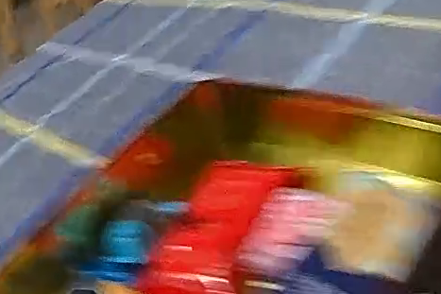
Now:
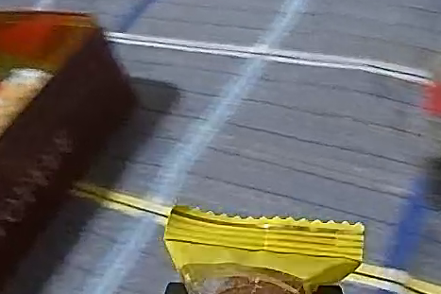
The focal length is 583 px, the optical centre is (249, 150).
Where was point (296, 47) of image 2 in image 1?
out of view
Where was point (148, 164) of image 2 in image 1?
out of view
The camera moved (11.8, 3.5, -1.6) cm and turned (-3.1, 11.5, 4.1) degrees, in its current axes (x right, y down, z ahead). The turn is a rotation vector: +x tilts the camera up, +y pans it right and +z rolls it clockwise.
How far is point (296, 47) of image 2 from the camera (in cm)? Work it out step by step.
Match in image 1: out of view, so can't triangulate
Depth by eye ≈ 30.1 cm
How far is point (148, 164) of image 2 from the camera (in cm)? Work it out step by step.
Match in image 1: out of view, so can't triangulate
Depth by eye ≈ 26.4 cm
